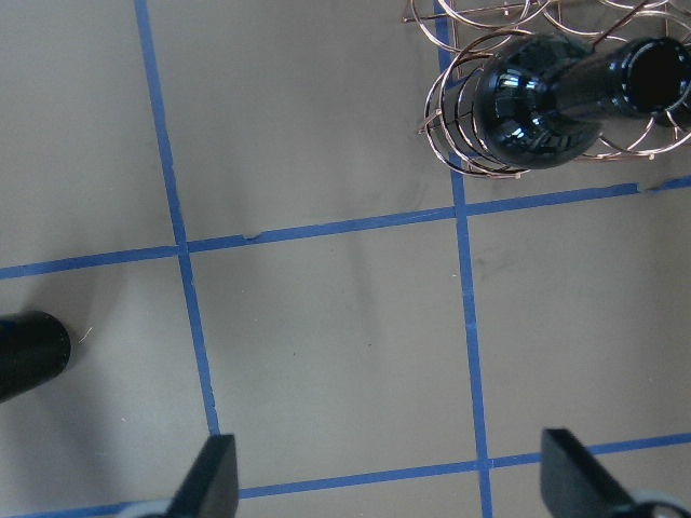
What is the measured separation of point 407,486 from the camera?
1.554 ft

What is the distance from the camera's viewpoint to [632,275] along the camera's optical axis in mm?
444

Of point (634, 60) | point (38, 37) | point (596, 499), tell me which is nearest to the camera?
point (596, 499)

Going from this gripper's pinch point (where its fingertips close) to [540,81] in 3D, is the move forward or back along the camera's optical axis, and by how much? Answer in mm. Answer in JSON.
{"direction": "forward", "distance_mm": 82}

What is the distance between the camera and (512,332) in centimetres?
45.1

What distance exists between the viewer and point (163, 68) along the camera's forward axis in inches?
16.33

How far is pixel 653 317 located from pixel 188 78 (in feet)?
1.505

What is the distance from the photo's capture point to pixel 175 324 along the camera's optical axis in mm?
448

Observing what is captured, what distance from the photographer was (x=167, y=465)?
1.540 ft

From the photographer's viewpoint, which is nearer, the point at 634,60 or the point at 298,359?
the point at 634,60

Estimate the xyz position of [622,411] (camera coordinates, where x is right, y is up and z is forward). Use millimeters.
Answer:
(252, -145, 463)

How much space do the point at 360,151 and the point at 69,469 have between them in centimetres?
40.3

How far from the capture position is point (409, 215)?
435 millimetres

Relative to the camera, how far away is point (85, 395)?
1.504 ft

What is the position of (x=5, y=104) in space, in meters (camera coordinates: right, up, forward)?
(-0.292, 0.128, 0.418)

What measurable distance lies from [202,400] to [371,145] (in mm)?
278

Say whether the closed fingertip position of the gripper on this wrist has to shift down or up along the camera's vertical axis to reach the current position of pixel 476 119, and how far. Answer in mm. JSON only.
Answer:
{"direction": "up", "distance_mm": 136}

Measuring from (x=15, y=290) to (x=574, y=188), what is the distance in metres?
0.501

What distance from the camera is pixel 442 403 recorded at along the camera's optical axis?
46.1cm

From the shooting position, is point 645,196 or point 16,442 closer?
point 645,196

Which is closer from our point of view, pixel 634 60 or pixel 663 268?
pixel 634 60

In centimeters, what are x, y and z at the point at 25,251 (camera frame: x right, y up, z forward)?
(-28.8, 0.3, 43.7)

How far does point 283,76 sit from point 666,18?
1.049 feet

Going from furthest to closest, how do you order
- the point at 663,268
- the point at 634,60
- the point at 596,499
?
the point at 663,268, the point at 634,60, the point at 596,499

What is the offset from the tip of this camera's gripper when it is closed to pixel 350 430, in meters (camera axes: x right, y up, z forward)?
(-0.012, -0.102, 0.305)

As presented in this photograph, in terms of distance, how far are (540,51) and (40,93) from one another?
39.5 cm

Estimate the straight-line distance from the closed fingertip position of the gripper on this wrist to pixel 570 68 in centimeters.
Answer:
17.6
